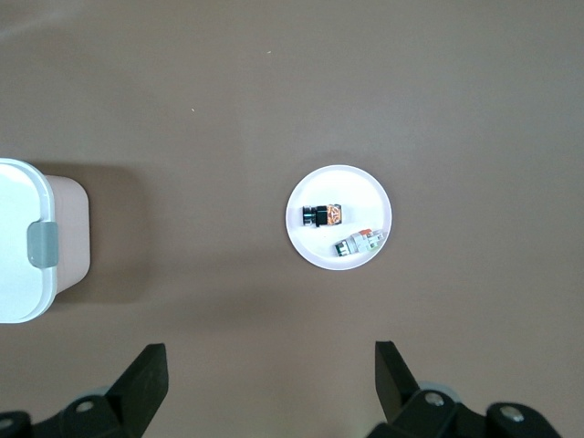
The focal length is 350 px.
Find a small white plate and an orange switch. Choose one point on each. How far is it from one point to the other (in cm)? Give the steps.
Small white plate: pixel (340, 181), depth ≈ 62.4 cm
Orange switch: pixel (323, 214), depth ≈ 61.2 cm
Gap in the image plane ≈ 6.8 cm
Depth gap = 62.4 - 61.2 = 1.2 cm
Total distance = √(gap in the image plane² + depth gap²) = √(6.8² + 1.2²) = 6.9 cm
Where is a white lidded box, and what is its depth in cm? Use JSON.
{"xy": [23, 242], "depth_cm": 49.1}
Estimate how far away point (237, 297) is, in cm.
65.2
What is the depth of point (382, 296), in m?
0.645
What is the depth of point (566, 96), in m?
0.605
